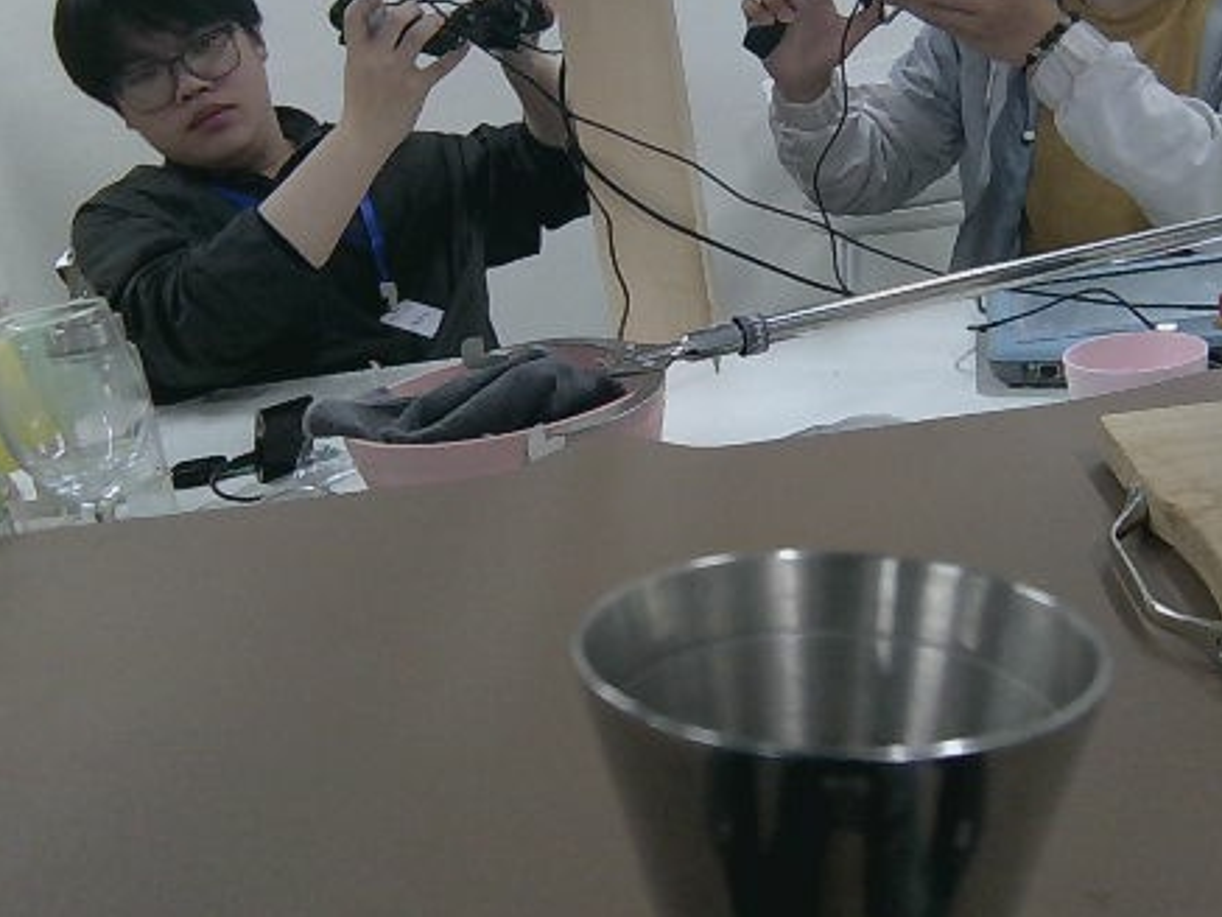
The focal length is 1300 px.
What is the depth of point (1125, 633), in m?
0.383
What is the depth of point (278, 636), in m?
0.475
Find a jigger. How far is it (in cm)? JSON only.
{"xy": [957, 683], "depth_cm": 14.5}
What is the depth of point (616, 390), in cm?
80.1
